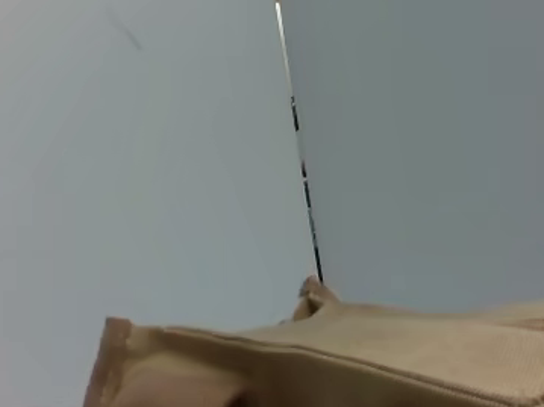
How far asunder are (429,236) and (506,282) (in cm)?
9.9

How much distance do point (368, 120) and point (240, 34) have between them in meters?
0.204

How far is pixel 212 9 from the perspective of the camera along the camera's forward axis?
3.126 feet

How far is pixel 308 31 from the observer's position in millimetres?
918

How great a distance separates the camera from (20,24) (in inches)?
33.89

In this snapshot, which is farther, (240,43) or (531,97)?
(240,43)

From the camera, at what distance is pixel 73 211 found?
2.904ft

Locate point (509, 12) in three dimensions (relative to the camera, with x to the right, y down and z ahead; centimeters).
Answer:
(17.3, -13.9, 65.9)

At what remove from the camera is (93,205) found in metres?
0.894

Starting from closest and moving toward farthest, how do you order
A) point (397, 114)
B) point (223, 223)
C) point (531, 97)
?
point (531, 97) < point (397, 114) < point (223, 223)

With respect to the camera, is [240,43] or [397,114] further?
[240,43]

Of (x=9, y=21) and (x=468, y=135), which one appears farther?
(x=9, y=21)

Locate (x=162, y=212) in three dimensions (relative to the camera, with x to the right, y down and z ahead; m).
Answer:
(-0.110, 0.009, 0.928)

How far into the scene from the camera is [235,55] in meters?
0.965

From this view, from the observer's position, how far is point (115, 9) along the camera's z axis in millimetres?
904

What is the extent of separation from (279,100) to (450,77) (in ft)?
0.958

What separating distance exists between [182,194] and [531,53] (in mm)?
413

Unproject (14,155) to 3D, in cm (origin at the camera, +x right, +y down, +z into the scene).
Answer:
(-23.7, -4.5, 85.8)

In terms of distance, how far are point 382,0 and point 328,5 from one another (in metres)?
0.092

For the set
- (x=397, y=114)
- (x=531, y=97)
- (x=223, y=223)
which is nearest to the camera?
(x=531, y=97)

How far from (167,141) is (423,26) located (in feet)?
0.996

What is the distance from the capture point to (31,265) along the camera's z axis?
2.844 feet

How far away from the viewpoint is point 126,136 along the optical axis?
90.9 cm
